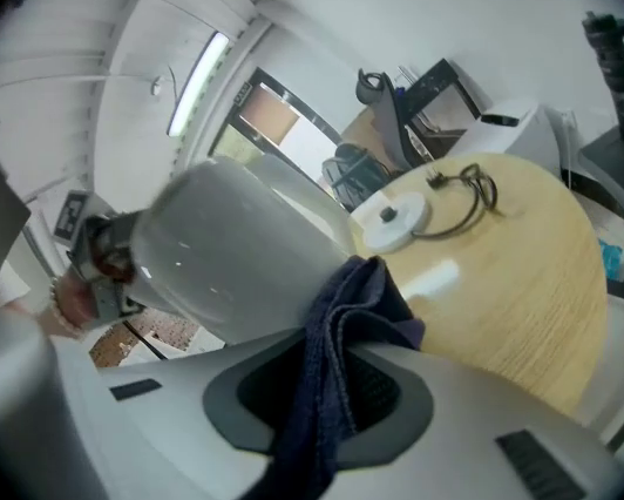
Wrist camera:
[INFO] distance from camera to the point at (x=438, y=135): 110.0 cm
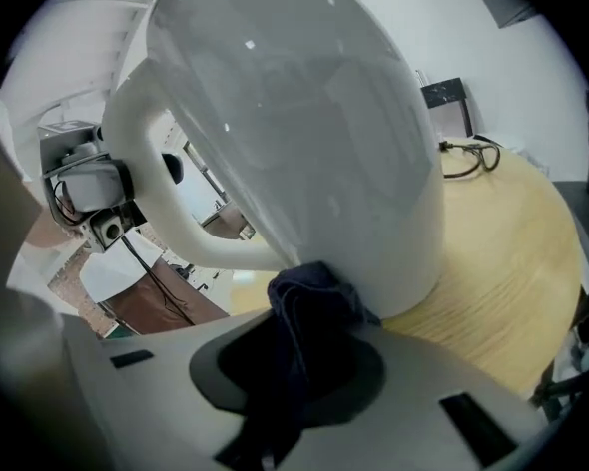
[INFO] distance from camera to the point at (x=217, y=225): 255.8 cm
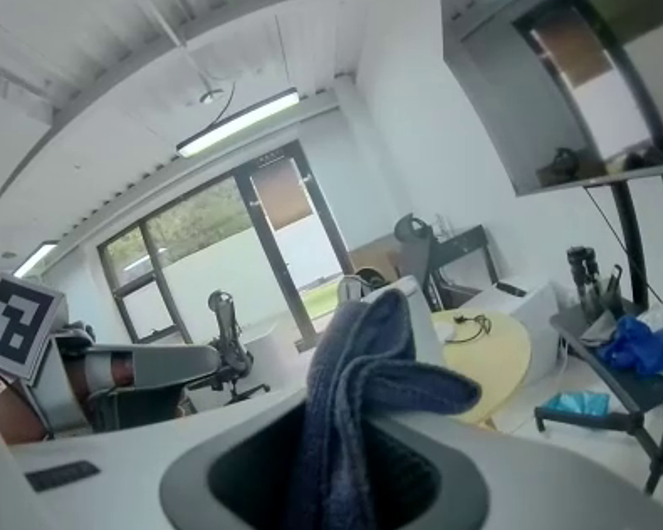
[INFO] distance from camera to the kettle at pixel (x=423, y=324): 47.0 cm
